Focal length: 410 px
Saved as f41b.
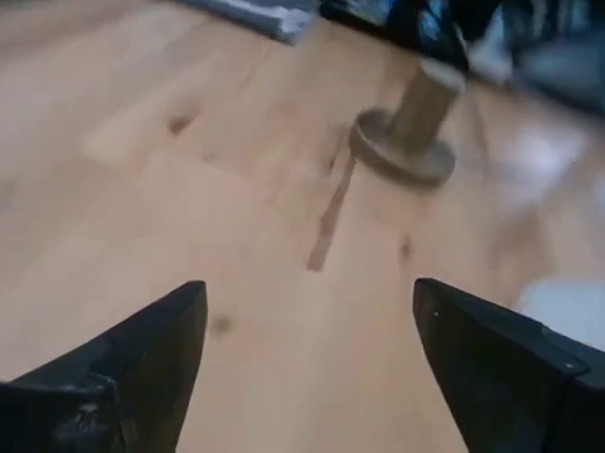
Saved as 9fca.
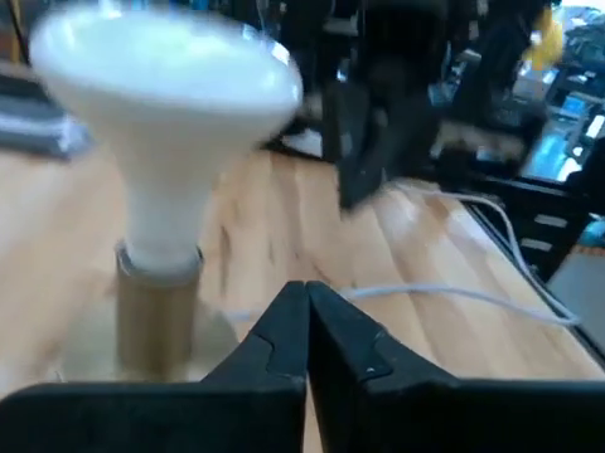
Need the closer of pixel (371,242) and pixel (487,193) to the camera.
Pixel (371,242)
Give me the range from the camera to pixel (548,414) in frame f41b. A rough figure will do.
6cm
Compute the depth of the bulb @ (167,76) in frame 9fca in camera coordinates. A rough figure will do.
13cm
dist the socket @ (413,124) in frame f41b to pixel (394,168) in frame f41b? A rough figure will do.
4cm
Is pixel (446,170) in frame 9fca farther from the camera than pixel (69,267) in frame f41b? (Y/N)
Y
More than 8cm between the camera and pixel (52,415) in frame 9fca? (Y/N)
N
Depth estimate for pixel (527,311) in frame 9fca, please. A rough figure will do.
38cm
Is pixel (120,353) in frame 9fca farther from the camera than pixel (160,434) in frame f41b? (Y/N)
Y
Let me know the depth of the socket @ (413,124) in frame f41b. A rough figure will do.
35cm
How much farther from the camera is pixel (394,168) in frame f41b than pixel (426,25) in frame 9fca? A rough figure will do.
10cm
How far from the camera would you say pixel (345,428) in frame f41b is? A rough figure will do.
18cm
